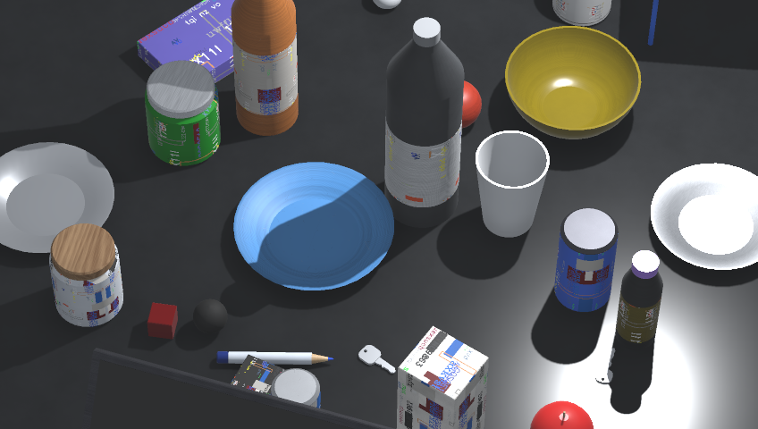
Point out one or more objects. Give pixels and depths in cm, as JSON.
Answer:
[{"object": "jar", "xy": [86, 275], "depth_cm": 306.1}, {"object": "key", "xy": [374, 357], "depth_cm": 311.5}]

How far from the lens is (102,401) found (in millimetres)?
2914

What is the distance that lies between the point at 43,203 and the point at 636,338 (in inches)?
28.54

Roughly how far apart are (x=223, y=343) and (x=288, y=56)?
1.160 feet

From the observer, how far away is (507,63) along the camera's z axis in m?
3.307

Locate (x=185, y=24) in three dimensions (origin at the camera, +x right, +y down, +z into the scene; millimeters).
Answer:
(-241, -236, 3383)

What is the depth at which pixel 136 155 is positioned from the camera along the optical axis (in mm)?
3295

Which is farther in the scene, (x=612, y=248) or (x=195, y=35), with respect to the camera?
(x=195, y=35)

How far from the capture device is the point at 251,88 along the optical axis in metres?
3.247

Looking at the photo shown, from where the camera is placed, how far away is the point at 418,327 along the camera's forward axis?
314.5 cm

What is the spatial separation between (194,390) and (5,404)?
301 millimetres

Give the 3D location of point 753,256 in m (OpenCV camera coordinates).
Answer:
(0.438, 0.050, 3.188)

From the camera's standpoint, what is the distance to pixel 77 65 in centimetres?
338.0

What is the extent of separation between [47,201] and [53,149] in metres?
0.070

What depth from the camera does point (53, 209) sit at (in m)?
3.239

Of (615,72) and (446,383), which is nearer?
(446,383)

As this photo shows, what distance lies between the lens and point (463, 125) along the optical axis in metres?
3.299

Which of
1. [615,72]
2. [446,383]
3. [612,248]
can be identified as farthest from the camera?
[615,72]
